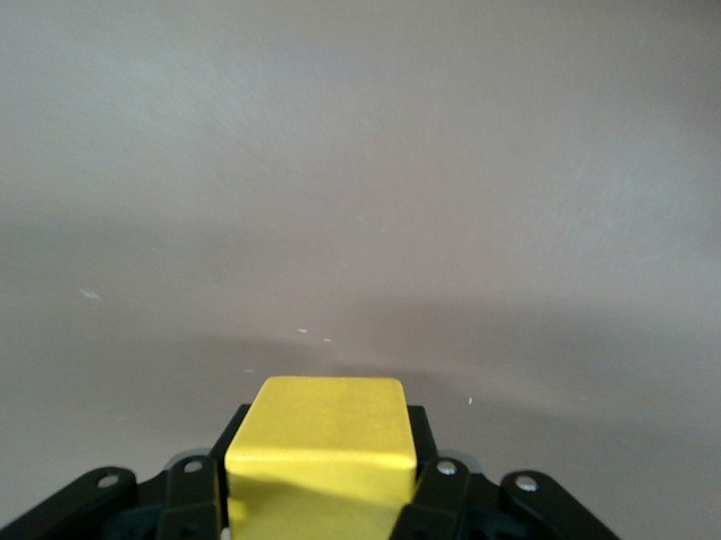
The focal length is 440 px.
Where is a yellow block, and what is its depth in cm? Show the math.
Position in the image: (321, 452)
Edge pixels: (225, 458), (415, 458)
Apparent size = 415 − 225 = 190 px
True size ≈ 4.8 cm
Distance = focal length × true size ÷ apparent size = 440 × 4.8 ÷ 190 = 11.1 cm
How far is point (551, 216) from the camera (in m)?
0.20
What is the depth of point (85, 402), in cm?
22.8
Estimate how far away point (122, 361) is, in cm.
22.4
